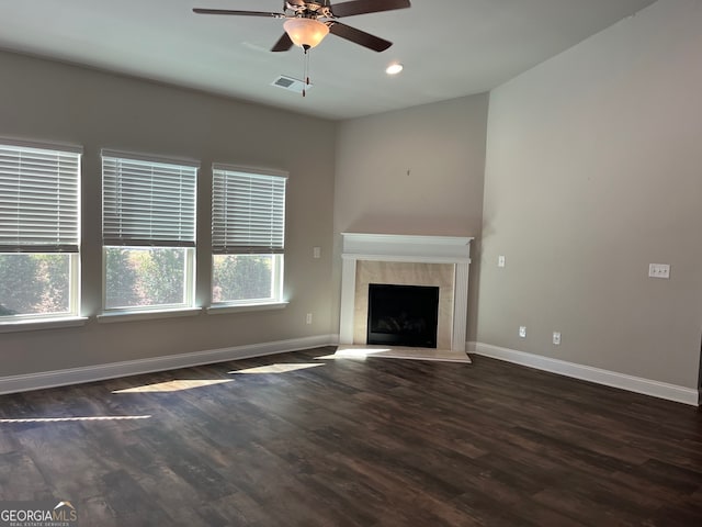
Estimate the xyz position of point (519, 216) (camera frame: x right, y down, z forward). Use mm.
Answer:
(1899, -526, 5391)

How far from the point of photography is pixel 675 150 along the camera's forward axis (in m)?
4.19

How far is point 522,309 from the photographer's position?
5.35m

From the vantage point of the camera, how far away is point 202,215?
199 inches

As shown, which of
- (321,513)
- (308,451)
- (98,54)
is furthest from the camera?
(98,54)

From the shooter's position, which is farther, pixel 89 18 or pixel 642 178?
pixel 642 178

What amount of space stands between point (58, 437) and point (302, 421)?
1.65m

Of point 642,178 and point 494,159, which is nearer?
point 642,178

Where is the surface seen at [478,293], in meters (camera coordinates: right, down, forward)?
(1.55, 0.37, 5.80)

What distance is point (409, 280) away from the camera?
5945 millimetres

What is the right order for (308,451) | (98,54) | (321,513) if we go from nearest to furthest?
(321,513) < (308,451) < (98,54)

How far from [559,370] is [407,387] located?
5.71 ft

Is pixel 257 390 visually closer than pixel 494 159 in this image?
Yes

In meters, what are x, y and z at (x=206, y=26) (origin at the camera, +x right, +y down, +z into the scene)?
(-1.07, -1.76, 3.55)

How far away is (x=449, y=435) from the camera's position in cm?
341

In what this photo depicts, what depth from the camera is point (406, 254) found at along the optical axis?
231 inches

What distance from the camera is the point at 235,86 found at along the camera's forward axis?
4852 mm

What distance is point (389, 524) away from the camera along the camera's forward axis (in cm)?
232

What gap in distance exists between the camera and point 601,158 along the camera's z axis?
468 cm

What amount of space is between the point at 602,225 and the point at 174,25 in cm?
418

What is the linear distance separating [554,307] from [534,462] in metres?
2.40

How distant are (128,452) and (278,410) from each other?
3.77ft

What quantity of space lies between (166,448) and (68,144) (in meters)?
2.81
